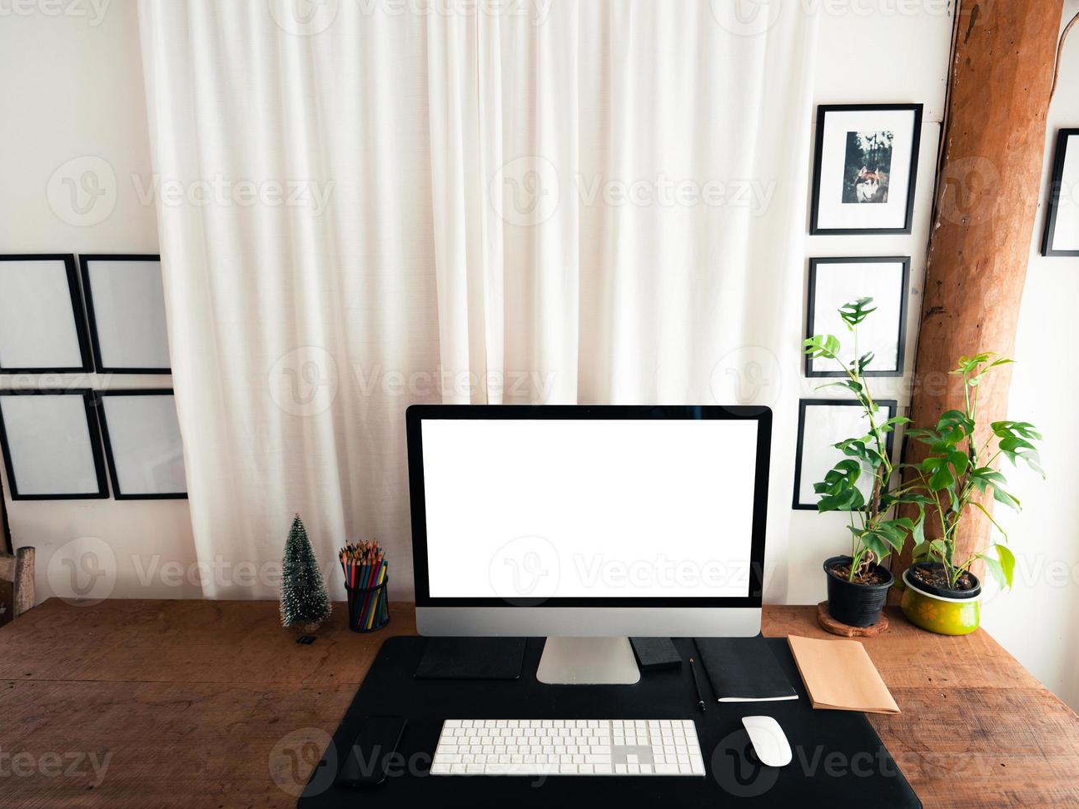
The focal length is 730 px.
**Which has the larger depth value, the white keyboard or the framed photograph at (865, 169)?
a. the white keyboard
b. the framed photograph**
b

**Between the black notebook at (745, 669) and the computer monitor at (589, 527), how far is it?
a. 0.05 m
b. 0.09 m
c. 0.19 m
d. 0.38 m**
d

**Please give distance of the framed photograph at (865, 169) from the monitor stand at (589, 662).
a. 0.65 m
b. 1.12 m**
b

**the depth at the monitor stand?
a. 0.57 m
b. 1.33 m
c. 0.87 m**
b

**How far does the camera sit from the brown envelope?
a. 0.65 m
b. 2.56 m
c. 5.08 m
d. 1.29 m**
d

